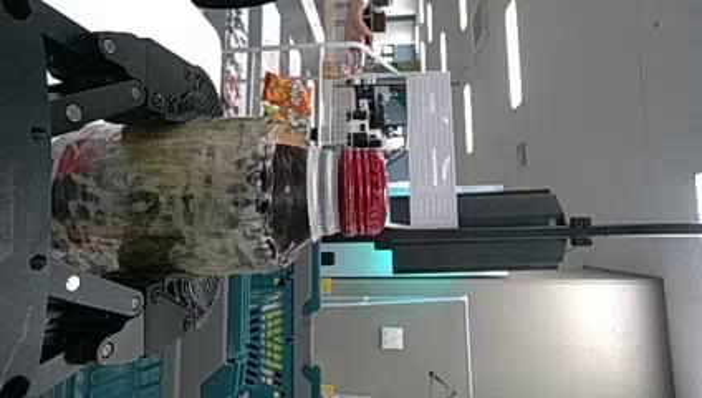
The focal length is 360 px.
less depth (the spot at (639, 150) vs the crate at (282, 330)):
the crate at (282, 330)
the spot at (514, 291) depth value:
2.12 meters
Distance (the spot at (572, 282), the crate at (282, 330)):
2.11 meters
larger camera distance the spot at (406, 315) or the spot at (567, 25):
the spot at (567, 25)
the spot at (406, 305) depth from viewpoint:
2.19 meters
